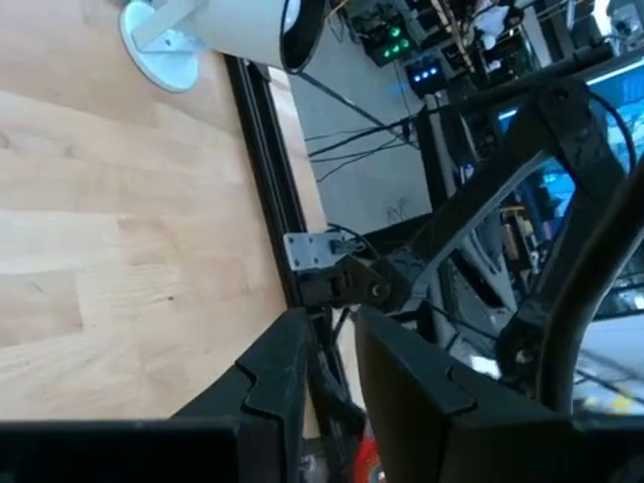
> Based on this photo, what's the distance between the surface at (387, 47) and the surface at (463, 232) (millimeters)? Answer in JSON.
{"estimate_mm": 4529}
> How far back from the lens is the surface at (129, 408) (millimeters)? Answer in JSON.
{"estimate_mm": 327}
> Calculate the distance from the surface at (503, 318) to the surface at (175, 126). (Unit: millimeters) Answer in JSON.
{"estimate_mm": 1133}
